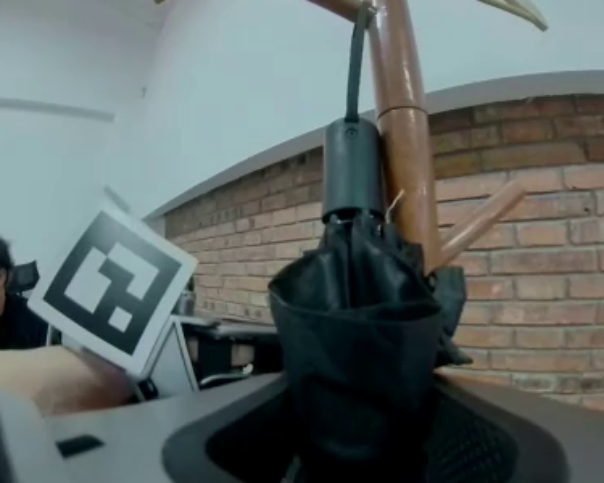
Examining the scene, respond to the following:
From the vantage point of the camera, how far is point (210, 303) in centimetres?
120.8

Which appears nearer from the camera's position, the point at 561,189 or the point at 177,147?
the point at 561,189

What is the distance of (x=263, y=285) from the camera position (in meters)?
0.917

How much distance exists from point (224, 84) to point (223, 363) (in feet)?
3.236

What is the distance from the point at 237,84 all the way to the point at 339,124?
2.739 ft

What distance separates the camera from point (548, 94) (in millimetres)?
287

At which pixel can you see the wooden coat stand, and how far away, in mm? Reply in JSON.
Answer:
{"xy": [395, 119], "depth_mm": 131}

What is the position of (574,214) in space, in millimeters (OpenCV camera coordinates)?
(538, -66, 301)

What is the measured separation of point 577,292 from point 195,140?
4.264ft

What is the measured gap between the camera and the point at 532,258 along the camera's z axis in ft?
1.190

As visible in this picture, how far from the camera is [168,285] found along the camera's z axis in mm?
113

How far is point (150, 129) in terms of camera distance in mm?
1392

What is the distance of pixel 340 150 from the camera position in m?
0.132

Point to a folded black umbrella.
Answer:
(359, 409)

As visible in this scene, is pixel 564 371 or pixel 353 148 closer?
pixel 353 148

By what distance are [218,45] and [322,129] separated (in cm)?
79.1

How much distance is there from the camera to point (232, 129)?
78.2cm

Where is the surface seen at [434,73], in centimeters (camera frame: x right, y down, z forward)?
(23.5, -33.1, 37.1)

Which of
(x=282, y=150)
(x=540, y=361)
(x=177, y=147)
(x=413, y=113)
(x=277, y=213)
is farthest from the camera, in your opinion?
(x=177, y=147)
